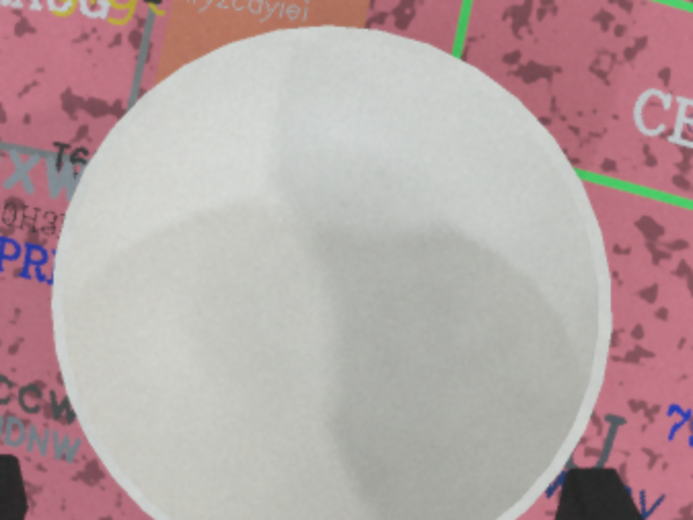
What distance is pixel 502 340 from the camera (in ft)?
0.73

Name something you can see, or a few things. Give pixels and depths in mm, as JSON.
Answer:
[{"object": "bowl", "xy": [332, 305], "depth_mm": 233}]

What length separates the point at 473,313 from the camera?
0.23m

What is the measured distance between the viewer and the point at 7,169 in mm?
243

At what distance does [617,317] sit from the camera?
229 mm
